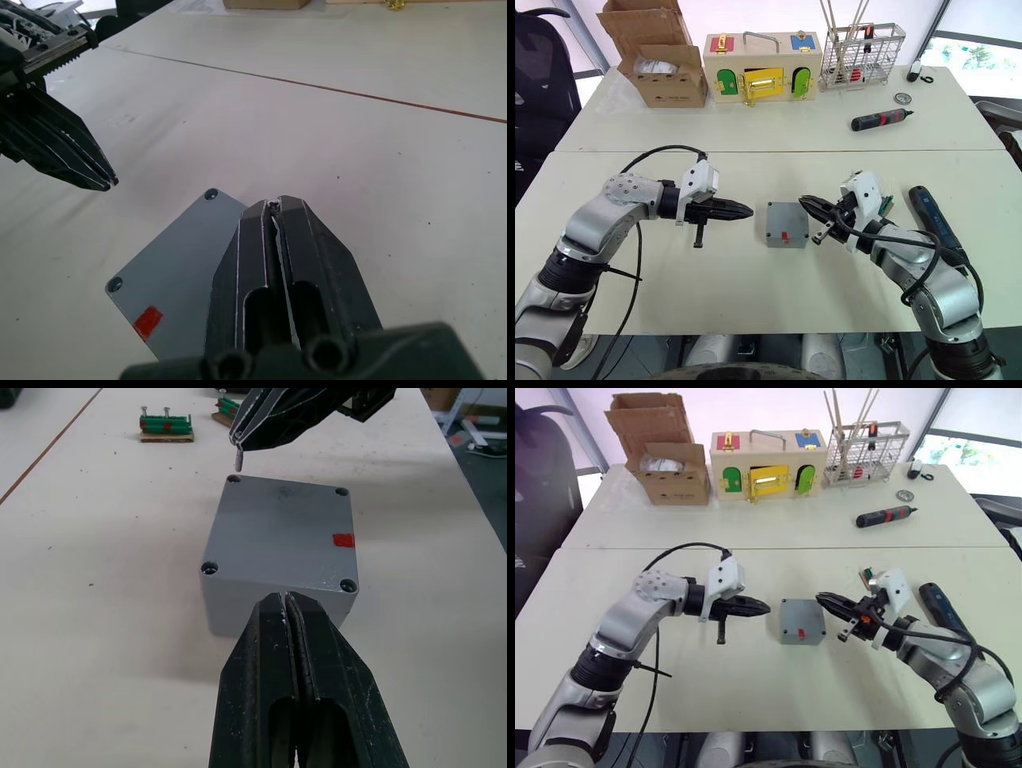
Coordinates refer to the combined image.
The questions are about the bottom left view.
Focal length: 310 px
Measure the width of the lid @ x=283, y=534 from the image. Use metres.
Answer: 0.069 m
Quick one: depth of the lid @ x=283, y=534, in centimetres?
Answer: 15.3 cm
